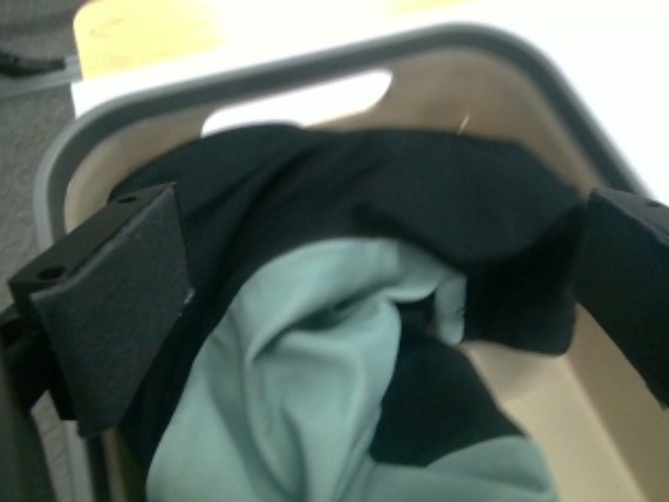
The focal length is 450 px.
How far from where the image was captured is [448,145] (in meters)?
0.159

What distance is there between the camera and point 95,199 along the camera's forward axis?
167 mm

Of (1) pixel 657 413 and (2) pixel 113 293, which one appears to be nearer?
(2) pixel 113 293

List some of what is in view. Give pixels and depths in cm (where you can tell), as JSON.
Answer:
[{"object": "bin", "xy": [492, 57], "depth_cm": 18.8}, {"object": "cloth", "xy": [327, 346]}]

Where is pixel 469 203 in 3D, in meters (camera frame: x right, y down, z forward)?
(0.045, -0.016, 0.149)

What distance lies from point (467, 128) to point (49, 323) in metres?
0.202

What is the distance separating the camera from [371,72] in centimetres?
18.2

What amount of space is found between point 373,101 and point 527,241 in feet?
0.325

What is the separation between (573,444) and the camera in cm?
19.7

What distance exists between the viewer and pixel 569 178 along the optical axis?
17.9cm

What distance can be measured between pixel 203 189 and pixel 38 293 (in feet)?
0.305

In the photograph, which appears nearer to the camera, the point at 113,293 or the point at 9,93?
the point at 113,293

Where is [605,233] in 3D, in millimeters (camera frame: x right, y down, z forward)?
(52, -3, 85)

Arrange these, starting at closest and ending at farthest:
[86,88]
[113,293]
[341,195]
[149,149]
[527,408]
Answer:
[113,293], [341,195], [149,149], [527,408], [86,88]

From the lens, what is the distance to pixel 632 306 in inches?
3.10

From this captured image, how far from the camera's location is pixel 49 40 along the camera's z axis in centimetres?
120.6

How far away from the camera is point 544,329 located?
16.7cm

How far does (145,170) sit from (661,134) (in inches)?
11.53
